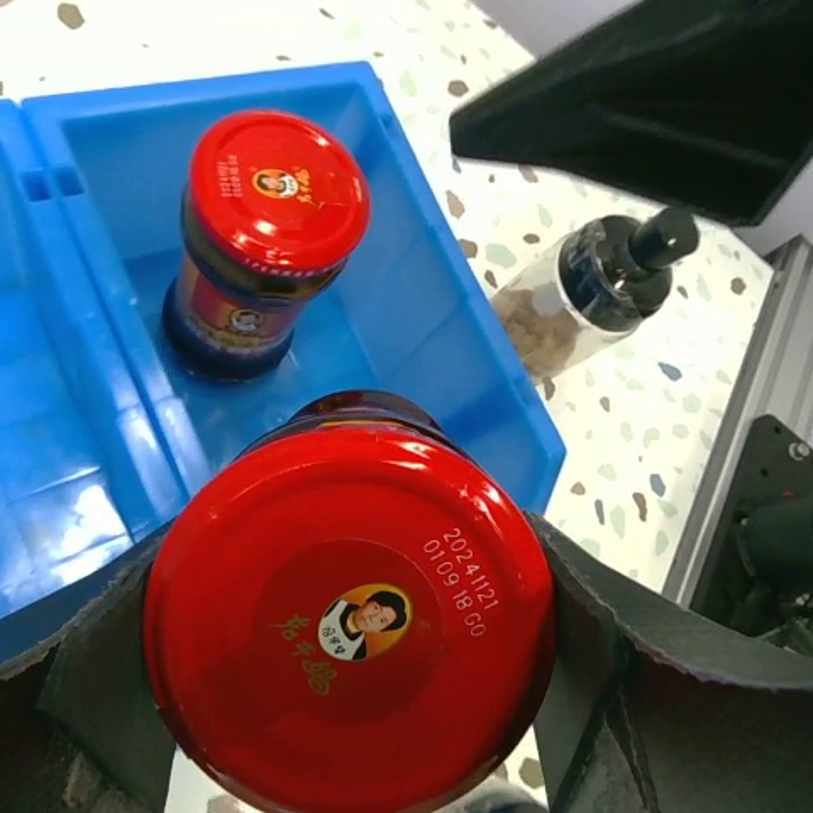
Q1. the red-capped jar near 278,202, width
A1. Approximately 58mm.

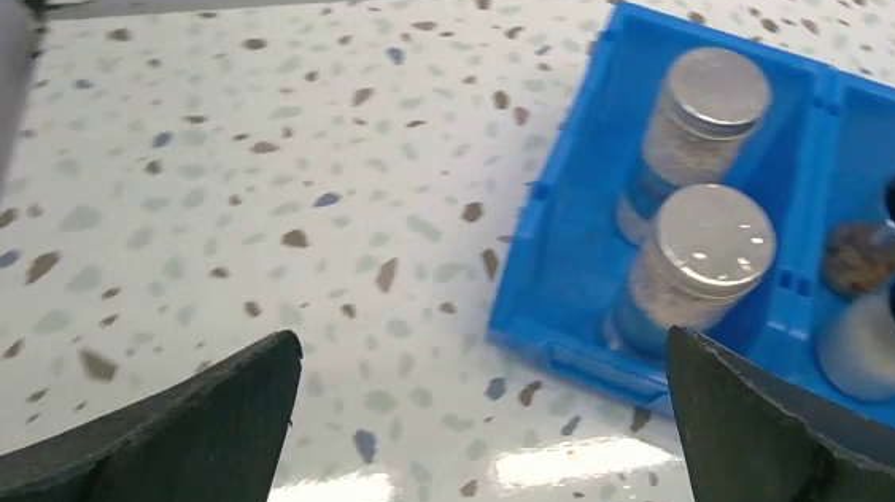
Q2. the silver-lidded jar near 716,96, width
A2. Approximately 53mm.

